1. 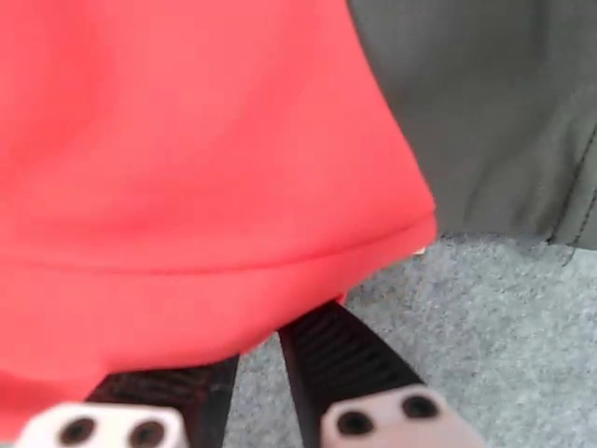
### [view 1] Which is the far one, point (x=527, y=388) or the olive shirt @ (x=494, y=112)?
point (x=527, y=388)

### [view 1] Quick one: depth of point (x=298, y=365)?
9.3 centimeters

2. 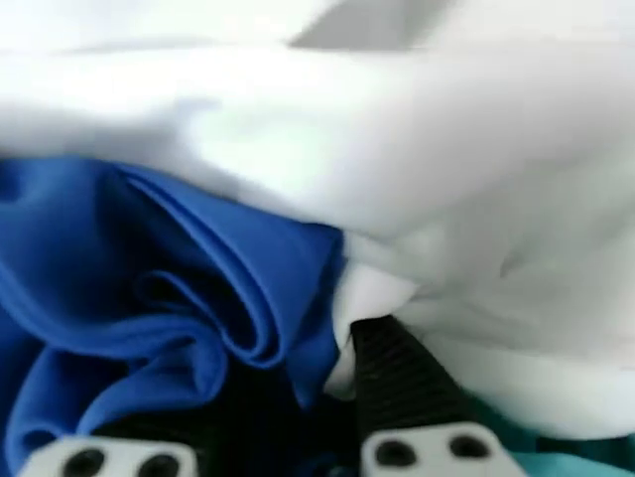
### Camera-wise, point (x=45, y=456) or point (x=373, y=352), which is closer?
point (x=45, y=456)

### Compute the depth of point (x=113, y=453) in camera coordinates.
9.0 centimeters

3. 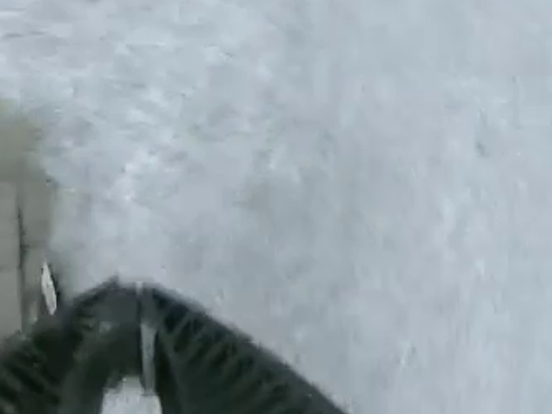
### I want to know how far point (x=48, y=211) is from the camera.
22.1 centimeters

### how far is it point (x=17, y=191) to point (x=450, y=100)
17.1 centimeters

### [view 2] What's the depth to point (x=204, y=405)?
10.8 centimeters

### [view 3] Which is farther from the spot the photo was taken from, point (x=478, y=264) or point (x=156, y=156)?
point (x=478, y=264)

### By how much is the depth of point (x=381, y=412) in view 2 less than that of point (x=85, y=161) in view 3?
12.3 centimeters

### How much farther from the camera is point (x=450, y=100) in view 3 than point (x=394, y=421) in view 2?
19.8 centimeters

